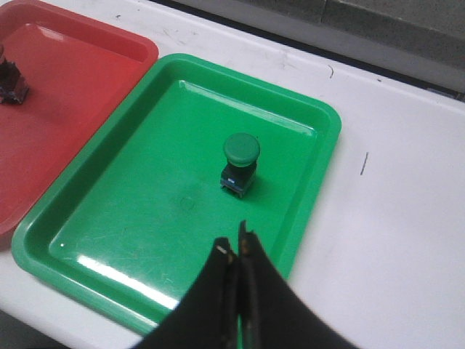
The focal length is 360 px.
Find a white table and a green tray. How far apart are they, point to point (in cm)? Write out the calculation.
White table: at (392, 218), depth ≈ 40.8 cm
Green tray: at (145, 211), depth ≈ 39.4 cm
Gap in the image plane ≈ 27.7 cm
Depth gap = 40.8 - 39.4 = 1.4 cm
Distance = √(gap in the image plane² + depth gap²) = √(27.7² + 1.4²) = 27.7 cm
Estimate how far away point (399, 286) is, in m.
0.37
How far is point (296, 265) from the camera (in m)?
0.37
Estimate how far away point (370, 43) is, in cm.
50.5
